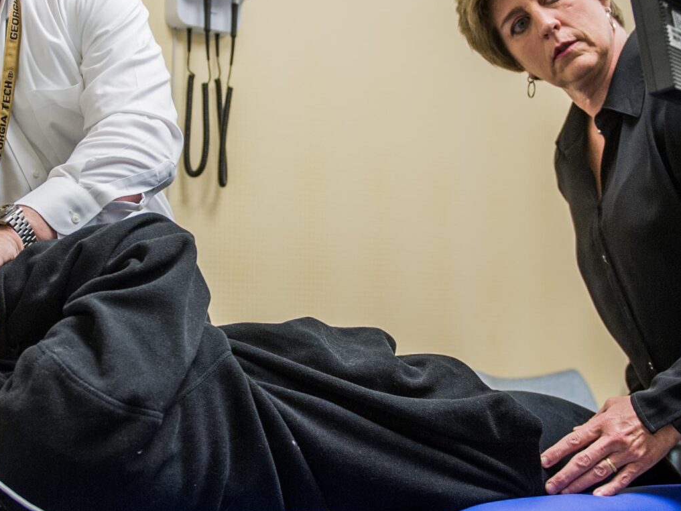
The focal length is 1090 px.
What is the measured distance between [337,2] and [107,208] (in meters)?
1.73

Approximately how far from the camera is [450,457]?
4.78 feet

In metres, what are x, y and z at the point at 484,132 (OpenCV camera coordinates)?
(0.48, -0.41, 3.68)

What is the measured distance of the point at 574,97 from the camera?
2.11 m

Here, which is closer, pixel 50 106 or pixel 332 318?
pixel 50 106

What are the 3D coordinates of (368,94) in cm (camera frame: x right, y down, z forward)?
(8, -49, 331)

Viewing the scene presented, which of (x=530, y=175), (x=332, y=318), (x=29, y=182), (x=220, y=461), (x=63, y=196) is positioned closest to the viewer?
(x=220, y=461)

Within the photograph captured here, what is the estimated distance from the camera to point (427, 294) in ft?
11.3

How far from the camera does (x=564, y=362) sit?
3.87 metres

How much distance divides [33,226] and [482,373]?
2.09 m

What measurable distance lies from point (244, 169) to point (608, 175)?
129 cm

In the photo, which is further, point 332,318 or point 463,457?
point 332,318

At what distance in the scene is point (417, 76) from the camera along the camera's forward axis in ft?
11.4

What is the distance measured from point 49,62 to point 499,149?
2032mm

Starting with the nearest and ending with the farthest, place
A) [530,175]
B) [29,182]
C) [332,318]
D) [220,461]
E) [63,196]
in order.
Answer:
1. [220,461]
2. [63,196]
3. [29,182]
4. [332,318]
5. [530,175]

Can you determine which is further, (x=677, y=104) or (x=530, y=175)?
(x=530, y=175)

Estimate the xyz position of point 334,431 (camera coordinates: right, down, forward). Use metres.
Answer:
(-0.01, 0.22, 1.41)

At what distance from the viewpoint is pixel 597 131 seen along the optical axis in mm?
2111

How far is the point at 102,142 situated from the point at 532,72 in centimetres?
86

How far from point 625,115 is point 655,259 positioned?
9.6 inches

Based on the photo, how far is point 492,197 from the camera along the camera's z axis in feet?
12.1

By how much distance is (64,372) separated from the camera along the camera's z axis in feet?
3.85

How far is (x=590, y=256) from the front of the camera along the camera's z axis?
1.97m
